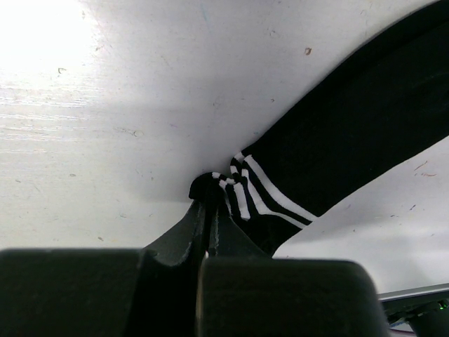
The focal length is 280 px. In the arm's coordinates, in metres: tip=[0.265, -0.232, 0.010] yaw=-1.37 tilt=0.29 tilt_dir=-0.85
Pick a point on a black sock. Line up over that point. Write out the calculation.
Black sock: at (350, 133)
Going straight down, the gripper lands at: (211, 197)
Gap right in the picture: about 0.071 m
Gap up in the picture: about 0.036 m
Picture right, in the arm's axes = (cos(yaw), sin(yaw)) = (cos(-1.37), sin(-1.37)) = (0.199, -0.980)
Picture up, in the arm's axes = (-sin(yaw), cos(yaw)) = (0.980, 0.199)
Move = gap right * picture right + gap up * picture up = 0.071 * (0.199, -0.980) + 0.036 * (0.980, 0.199) = (0.049, -0.062) m
Target = tip + move = (0.265, -0.232) + (0.049, -0.062) = (0.314, -0.294) m
Length of the move = sqrt(0.049^2 + (-0.062)^2) = 0.079 m
Lined up already (within 0.02 m)? 0.079 >= 0.02, so no
